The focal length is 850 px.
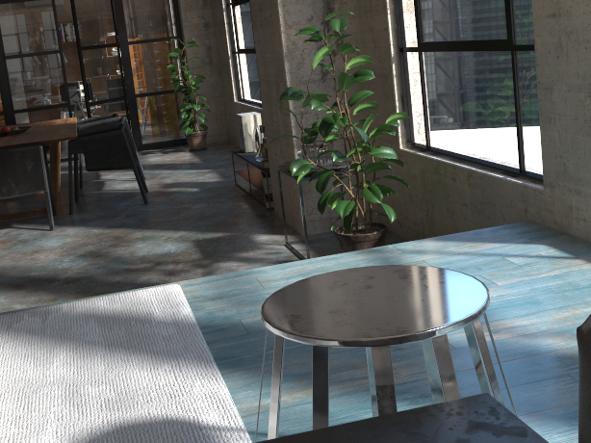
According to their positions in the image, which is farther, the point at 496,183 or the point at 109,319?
the point at 496,183

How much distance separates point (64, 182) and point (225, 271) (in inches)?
204

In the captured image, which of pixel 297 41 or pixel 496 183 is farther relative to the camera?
pixel 297 41

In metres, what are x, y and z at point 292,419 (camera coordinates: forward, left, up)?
(2.31, 0.01, -0.53)

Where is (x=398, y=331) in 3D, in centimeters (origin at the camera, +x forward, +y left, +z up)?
(152, -18, -19)

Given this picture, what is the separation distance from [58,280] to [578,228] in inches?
136

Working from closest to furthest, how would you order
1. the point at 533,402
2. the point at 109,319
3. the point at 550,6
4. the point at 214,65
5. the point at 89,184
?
the point at 533,402 → the point at 109,319 → the point at 550,6 → the point at 89,184 → the point at 214,65

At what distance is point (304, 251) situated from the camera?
5762 mm

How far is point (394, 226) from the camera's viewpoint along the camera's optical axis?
5996 millimetres

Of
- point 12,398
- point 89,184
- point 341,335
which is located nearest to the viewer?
point 341,335

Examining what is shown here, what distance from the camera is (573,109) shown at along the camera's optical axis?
11.8ft

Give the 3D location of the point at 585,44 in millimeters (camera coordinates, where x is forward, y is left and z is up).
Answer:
(3426, -1161, 708)

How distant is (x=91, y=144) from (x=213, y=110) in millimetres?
4434

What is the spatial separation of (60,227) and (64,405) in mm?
5135

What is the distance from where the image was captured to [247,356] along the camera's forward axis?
2.79 m

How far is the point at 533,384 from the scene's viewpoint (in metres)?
2.37

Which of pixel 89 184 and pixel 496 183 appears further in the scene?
pixel 89 184

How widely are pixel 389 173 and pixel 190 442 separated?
390 cm

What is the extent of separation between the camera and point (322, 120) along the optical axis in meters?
4.81

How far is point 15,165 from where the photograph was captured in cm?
728

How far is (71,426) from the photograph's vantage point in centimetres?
240

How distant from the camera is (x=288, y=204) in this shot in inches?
257

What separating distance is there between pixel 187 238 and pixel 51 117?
20.2ft
